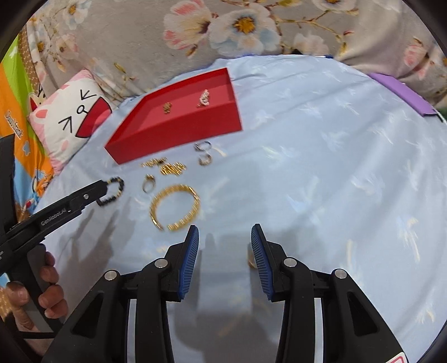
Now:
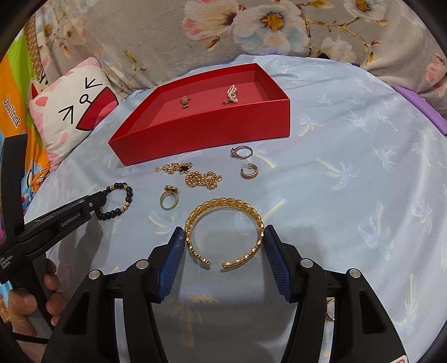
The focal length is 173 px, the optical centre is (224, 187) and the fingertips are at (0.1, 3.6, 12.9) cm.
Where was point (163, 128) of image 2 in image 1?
[149, 131]
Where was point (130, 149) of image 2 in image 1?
[122, 151]
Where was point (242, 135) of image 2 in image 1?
[207, 132]
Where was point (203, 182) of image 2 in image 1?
[173, 171]
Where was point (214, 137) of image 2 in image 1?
[187, 136]
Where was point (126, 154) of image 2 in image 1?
[119, 155]
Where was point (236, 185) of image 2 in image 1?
[195, 171]
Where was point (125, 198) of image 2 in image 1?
[119, 188]
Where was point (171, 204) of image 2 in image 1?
[150, 189]
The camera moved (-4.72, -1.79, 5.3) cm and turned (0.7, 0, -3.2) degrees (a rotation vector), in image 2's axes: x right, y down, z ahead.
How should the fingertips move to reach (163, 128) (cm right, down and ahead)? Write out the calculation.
Same point in image 1: (149, 131)
Lens distortion: too large to triangulate
Depth by eye ≈ 18.5 cm
Right of the camera ≈ -7.1 cm
Down from the camera ≈ -7.0 cm
From the fingertips = (right, down, depth) - fingertips = (-7.1, -7.0, 18.5) - (0.1, 3.6, 12.9) = (-7.2, -10.6, 5.6) cm
Is that point where the fingertips would close? no
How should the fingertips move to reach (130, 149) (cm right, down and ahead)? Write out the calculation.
Same point in image 1: (122, 151)
Lens distortion: too large to triangulate
Depth by eye ≈ 20.7 cm
Right of the camera ≈ -12.9 cm
Down from the camera ≈ -5.2 cm
From the fingertips = (right, down, depth) - fingertips = (-12.9, -5.2, 20.7) - (0.1, 3.6, 12.9) = (-13.0, -8.8, 7.8) cm
Is that point where the fingertips would close? no
